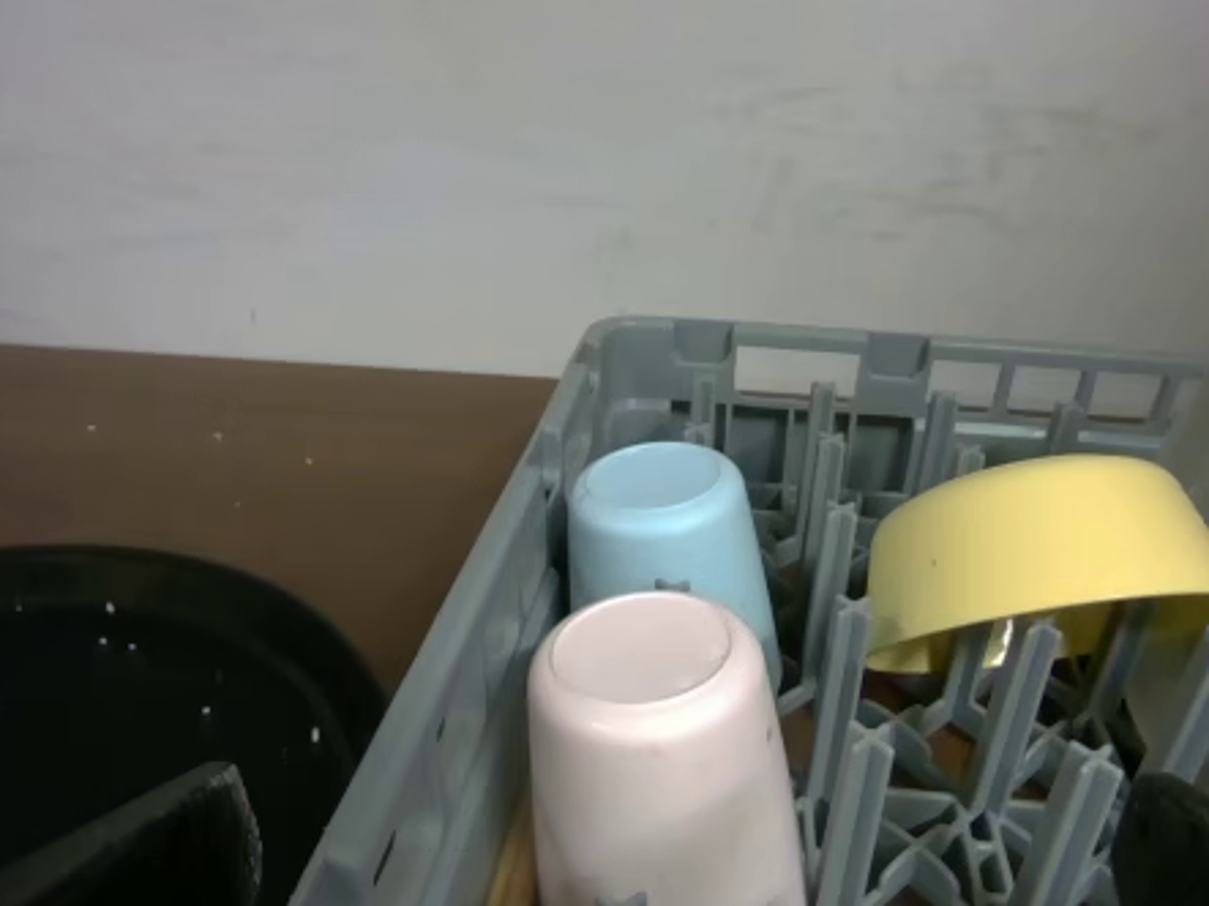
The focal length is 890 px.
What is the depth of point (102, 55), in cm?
55.3
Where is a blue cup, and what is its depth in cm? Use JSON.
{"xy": [664, 536], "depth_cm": 27.3}
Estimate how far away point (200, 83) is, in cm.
55.6
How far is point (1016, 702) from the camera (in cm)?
26.3
